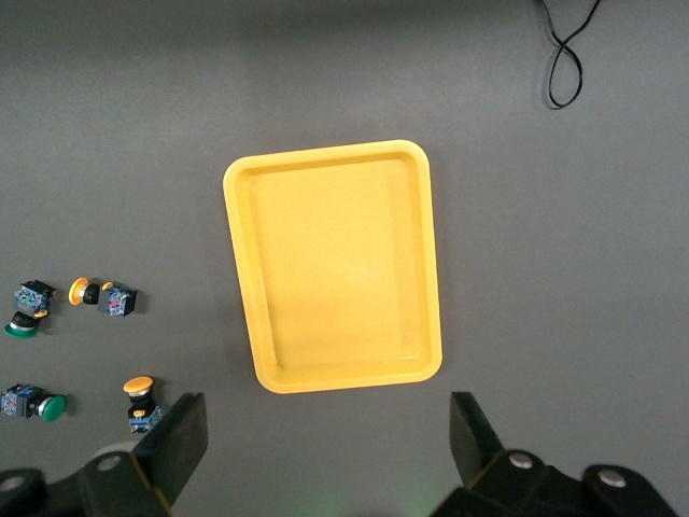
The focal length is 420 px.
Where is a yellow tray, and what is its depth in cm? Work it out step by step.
Position in the image: (331, 223)
Endpoints: (323, 148), (347, 386)
Size in pixels = √((347 - 323)² + (386 - 148)²) = 239 px
Actual size ≈ 33.0 cm
Depth = focal length · actual size / size in pixels = 420 · 33.0 / 239 = 58.0 cm
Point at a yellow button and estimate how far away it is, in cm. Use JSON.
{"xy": [137, 385], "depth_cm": 61.4}
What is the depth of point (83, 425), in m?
0.659
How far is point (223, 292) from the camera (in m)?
0.601
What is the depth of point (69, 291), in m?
0.610
